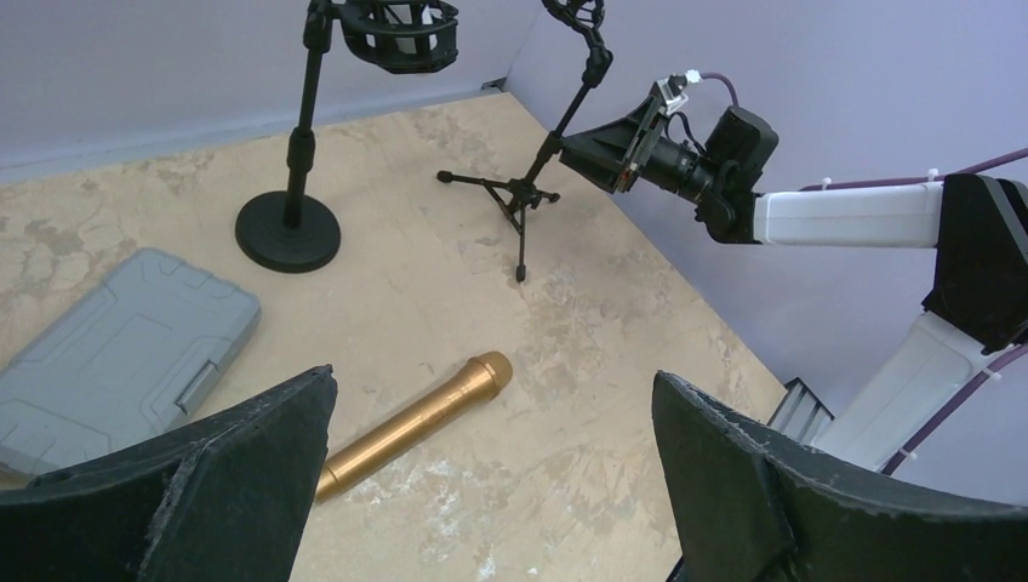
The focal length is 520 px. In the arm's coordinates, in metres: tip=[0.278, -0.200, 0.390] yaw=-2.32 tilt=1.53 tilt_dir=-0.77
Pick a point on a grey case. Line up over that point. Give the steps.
Grey case: at (108, 381)
Spot straight below the gripper: below the image
Gap right in the image: about -0.196 m
Gap up in the image: about 0.123 m
Image right, in the arm's axes = (cos(yaw), sin(yaw)) = (cos(-2.32), sin(-2.32)) = (-0.681, -0.732)
Image up, in the arm's axes = (-sin(yaw), cos(yaw)) = (0.732, -0.681)
Move = gap right * image right + gap up * image up = -0.196 * (-0.681, -0.732) + 0.123 * (0.732, -0.681) = (0.224, 0.060) m
New position = tip + move = (0.278, -0.200) + (0.224, 0.060) = (0.502, -0.140) m
Distance to move = sqrt(0.224^2 + 0.060^2) = 0.232 m
Lined up before the move (within 0.02 m)? 0.232 >= 0.02, so no
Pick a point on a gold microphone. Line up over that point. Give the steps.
Gold microphone: at (480, 381)
Spot straight below the gripper: below the image
Gap right in the image: about 0.106 m
Gap up in the image: about 0.201 m
Image right, in the arm's axes = (cos(yaw), sin(yaw)) = (cos(-2.32), sin(-2.32)) = (-0.681, -0.732)
Image up, in the arm's axes = (-sin(yaw), cos(yaw)) = (0.732, -0.681)
Move = gap right * image right + gap up * image up = 0.106 * (-0.681, -0.732) + 0.201 * (0.732, -0.681) = (0.075, -0.214) m
New position = tip + move = (0.278, -0.200) + (0.075, -0.214) = (0.353, -0.414) m
Distance to move = sqrt(0.075^2 + (-0.214)^2) = 0.227 m
Lined up before the move (within 0.02 m)? 0.227 >= 0.02, so no
